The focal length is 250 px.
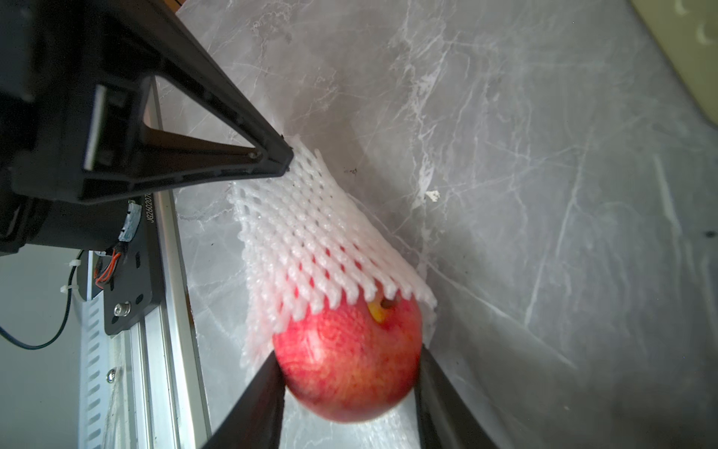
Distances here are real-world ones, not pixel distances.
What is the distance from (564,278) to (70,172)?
19.2cm

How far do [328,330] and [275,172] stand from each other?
8.3cm

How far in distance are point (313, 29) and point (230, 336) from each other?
24.0 cm

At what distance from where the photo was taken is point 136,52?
0.074 meters

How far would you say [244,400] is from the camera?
0.228ft

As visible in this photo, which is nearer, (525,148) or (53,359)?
(525,148)

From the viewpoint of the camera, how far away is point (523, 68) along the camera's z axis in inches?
5.48

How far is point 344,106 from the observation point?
7.26 inches

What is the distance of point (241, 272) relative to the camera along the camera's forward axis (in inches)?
7.40

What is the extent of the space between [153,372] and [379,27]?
1.017 ft

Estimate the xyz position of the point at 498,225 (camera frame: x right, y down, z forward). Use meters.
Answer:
(0.074, 0.003, 0.127)

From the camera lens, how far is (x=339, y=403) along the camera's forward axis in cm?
8.0

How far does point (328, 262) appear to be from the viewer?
9.7 centimetres

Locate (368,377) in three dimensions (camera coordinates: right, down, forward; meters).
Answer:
(0.006, 0.047, 0.080)

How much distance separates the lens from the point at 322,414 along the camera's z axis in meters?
0.084

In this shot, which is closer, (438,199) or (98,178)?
(98,178)

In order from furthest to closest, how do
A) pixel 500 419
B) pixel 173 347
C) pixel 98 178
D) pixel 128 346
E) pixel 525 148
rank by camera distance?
1. pixel 128 346
2. pixel 173 347
3. pixel 525 148
4. pixel 500 419
5. pixel 98 178
